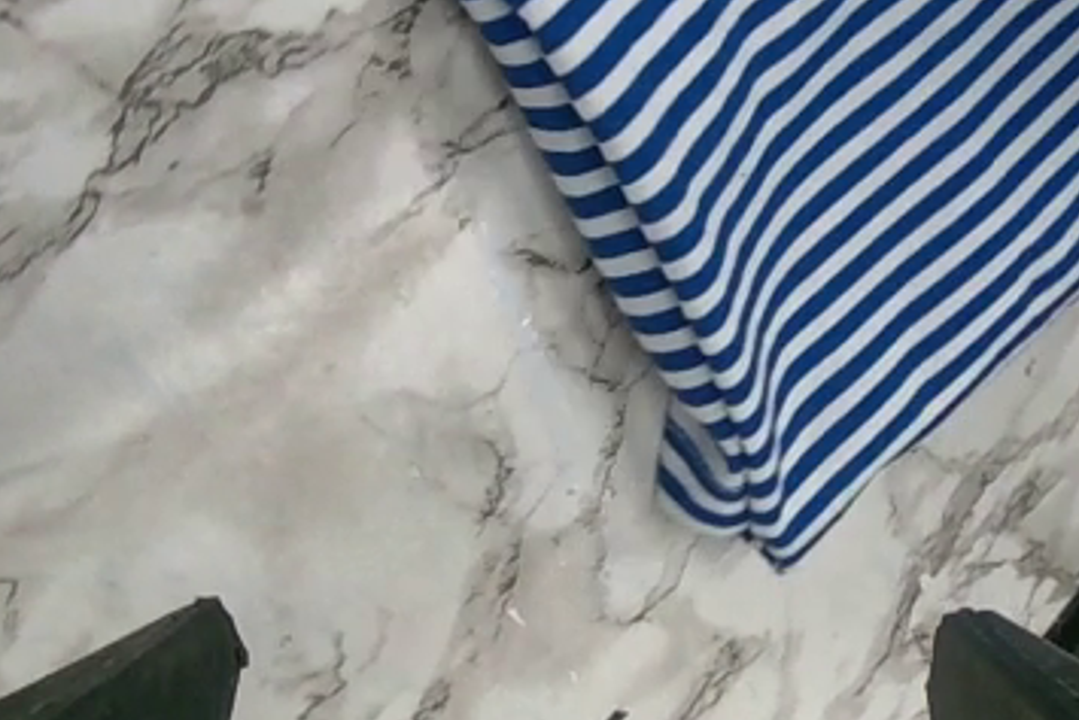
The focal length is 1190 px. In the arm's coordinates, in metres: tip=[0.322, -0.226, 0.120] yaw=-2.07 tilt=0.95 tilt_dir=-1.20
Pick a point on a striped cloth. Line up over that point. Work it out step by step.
Striped cloth: pixel (849, 104)
Where the gripper would land: (239, 507)
Error right in the picture ≈ 0.144 m
Error up in the picture ≈ 0.081 m
Picture right, in the arm's axes = (cos(yaw), sin(yaw)) = (cos(-2.07), sin(-2.07)) = (-0.479, -0.878)
Picture up, in the arm's axes = (-sin(yaw), cos(yaw)) = (0.878, -0.479)
Move = error right × picture right + error up × picture up = 0.144 × (-0.479, -0.878) + 0.081 × (0.878, -0.479) = (0.002, -0.165) m
New position = tip + move = (0.322, -0.226) + (0.002, -0.165) = (0.324, -0.391) m
Distance to move = √(0.002² + (-0.165)²) = 0.165 m
Lined up before the move (within 0.02 m)? 0.165 ≥ 0.02, so no
